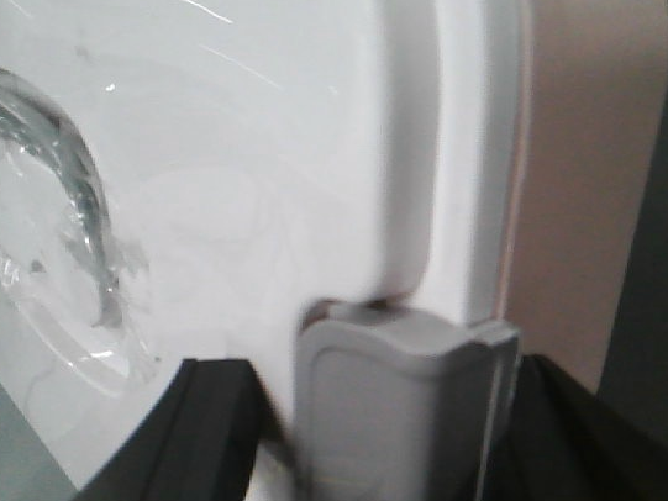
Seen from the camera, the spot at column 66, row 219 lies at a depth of 15.7 cm.
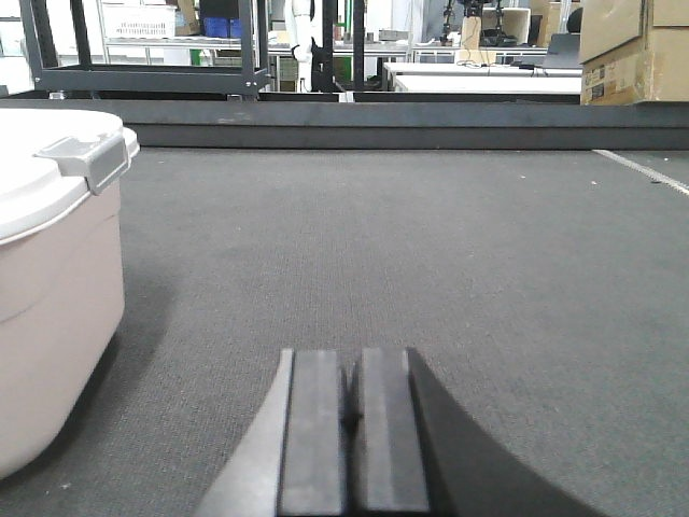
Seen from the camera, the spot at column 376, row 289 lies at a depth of 47.8 cm.
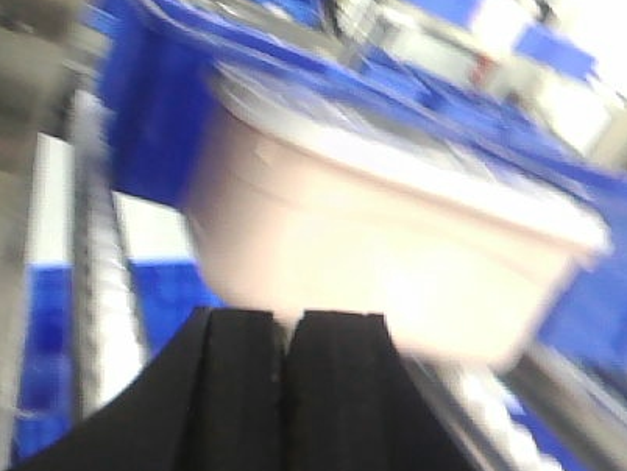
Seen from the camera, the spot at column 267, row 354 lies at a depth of 10.6 cm.
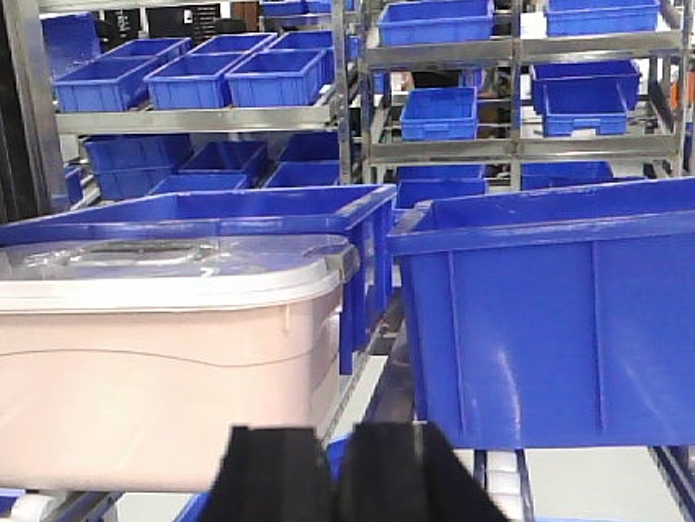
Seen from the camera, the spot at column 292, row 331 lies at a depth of 50.3 cm.
